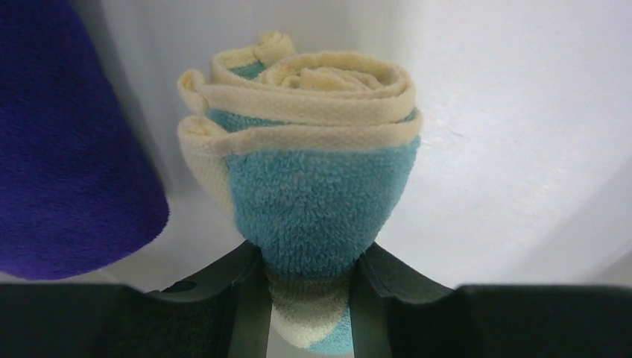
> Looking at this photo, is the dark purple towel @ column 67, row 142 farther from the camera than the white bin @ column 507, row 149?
Nope
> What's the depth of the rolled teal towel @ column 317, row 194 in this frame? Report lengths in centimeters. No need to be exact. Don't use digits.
Nine centimetres
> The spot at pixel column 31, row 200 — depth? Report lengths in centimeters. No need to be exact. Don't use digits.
Eleven centimetres
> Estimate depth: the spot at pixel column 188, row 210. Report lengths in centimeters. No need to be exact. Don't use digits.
Eighteen centimetres
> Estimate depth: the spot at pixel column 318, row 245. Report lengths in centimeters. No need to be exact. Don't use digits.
Ten centimetres
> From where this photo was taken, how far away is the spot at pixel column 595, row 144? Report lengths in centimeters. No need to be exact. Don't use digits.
Thirteen centimetres
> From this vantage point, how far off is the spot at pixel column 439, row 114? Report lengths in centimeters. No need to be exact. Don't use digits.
Thirteen centimetres
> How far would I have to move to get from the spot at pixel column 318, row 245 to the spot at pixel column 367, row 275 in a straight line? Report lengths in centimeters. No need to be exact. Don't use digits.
Two centimetres
